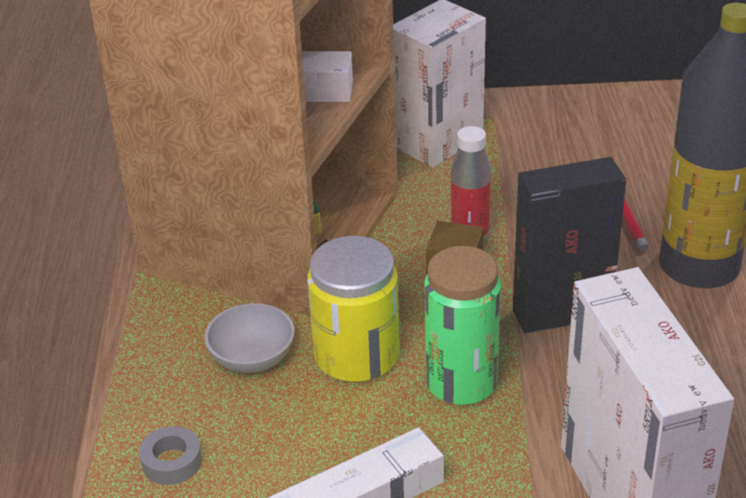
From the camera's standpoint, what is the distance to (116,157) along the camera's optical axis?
300.7 centimetres

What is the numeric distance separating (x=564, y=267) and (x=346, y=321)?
9.09 inches

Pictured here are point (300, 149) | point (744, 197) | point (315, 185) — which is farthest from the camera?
point (315, 185)

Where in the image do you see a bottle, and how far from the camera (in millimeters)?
(709, 163), 1345 millimeters

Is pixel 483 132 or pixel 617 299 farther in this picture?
pixel 483 132

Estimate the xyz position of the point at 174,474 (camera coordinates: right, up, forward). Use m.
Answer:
(-0.184, -0.208, 1.243)

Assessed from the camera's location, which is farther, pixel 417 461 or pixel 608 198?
pixel 608 198

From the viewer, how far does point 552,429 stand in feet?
4.23

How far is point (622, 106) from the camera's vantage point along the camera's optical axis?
5.661 ft

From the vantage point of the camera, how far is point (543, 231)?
1.31 meters

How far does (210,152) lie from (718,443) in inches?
22.63

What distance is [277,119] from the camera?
1.28 metres

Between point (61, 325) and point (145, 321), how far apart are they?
1198 mm

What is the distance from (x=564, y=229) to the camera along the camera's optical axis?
131.9 cm

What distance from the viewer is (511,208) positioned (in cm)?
156.4

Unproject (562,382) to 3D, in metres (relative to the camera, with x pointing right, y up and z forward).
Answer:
(0.189, -0.133, 1.340)

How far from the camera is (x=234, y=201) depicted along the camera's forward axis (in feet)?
4.49

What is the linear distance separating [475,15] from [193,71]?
0.43 meters
